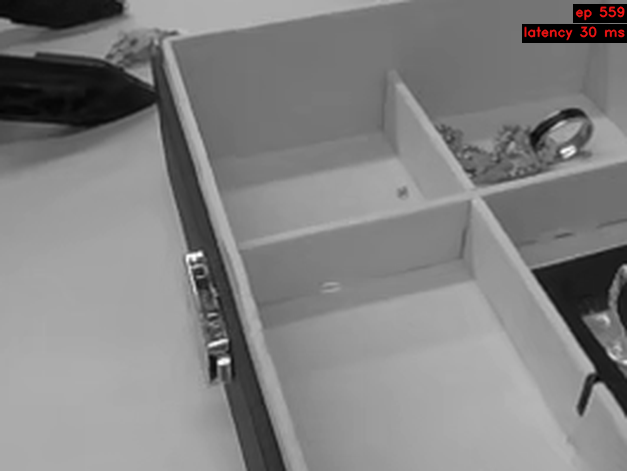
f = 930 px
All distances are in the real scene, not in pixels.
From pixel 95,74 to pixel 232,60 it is 72 mm.
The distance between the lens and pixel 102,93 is 357 mm.
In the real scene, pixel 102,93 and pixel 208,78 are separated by 65 mm, point to point.
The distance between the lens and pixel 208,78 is 312 mm.
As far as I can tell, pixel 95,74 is 354 mm from the camera.
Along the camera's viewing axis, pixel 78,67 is 352 mm out.
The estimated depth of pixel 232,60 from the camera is 312 mm.
